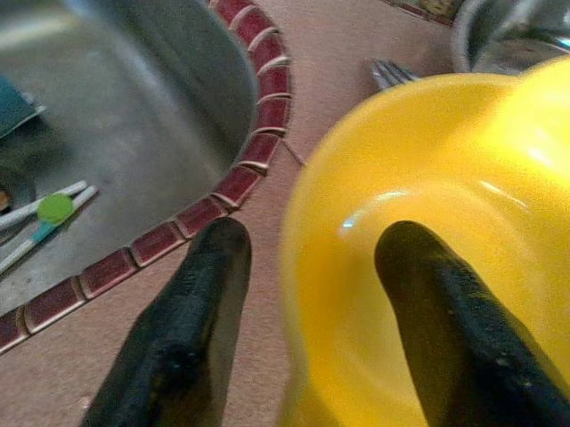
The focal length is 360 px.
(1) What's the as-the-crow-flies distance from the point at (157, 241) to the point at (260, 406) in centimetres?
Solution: 7.2 cm
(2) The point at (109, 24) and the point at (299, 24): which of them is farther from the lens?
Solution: the point at (109, 24)
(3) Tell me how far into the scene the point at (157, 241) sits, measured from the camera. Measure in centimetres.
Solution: 14.4 cm
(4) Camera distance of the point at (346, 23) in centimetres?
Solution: 19.1 cm
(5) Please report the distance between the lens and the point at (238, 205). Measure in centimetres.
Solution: 14.8 cm
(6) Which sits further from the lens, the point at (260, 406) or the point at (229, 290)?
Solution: the point at (260, 406)
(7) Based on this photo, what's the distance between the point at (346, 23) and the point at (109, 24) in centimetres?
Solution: 26.1 cm
